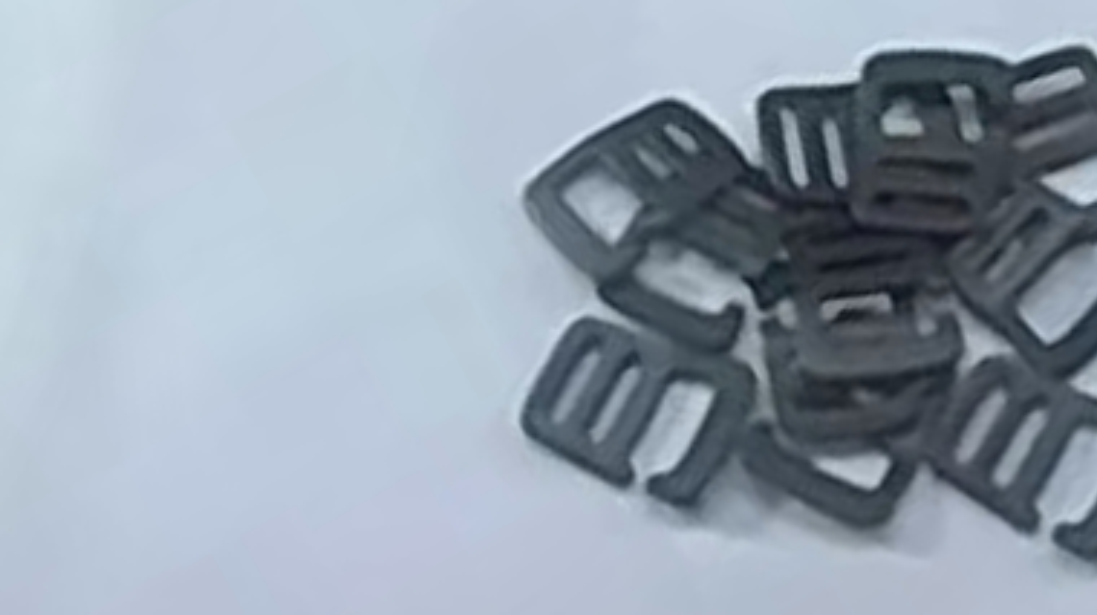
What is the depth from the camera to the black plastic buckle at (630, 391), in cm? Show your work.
Edges: (536, 376), (738, 441)
Actual size across the view ≈ 4.4 cm
Apparent size = √((738 - 536)² + (441 - 376)²) = 212 px
Focal length ≈ 2300 px
Distance from the camera = focal length × actual size / apparent size = 2300 × 4.4 / 212 = 47.7 cm
